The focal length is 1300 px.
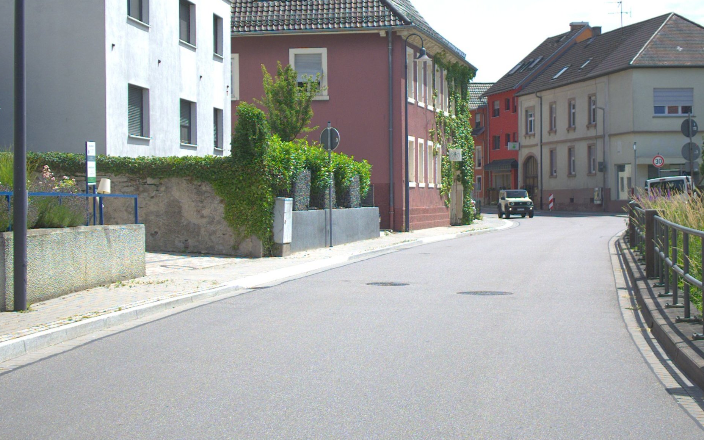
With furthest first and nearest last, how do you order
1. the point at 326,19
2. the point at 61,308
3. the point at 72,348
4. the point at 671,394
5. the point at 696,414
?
the point at 326,19, the point at 61,308, the point at 72,348, the point at 671,394, the point at 696,414

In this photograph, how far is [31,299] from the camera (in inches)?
568

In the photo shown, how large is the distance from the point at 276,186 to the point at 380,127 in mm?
19337

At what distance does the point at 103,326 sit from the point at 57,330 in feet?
3.27

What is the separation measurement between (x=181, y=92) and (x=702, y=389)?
85.8 ft

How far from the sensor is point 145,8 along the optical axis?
107 feet

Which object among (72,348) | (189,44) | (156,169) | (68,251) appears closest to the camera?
(72,348)

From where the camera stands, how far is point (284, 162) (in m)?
28.0

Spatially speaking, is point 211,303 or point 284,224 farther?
point 284,224

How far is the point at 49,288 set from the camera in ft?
51.1

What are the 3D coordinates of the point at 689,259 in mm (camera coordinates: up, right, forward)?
(-477, 4067, 15658)

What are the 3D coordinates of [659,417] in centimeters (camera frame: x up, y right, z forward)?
(-135, 212, 898)

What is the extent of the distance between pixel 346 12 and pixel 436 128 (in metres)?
6.83

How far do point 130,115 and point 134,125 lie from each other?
363mm

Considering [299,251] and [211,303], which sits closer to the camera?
[211,303]

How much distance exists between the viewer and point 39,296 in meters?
15.2

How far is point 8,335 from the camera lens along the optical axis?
12206 mm

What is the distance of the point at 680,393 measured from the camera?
9.98 m

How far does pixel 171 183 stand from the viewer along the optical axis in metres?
27.7

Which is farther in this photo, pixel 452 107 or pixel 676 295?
pixel 452 107

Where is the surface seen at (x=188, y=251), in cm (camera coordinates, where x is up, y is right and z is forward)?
(-65, -347, 2751)

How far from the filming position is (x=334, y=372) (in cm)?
1081

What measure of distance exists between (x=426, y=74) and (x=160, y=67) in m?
18.0
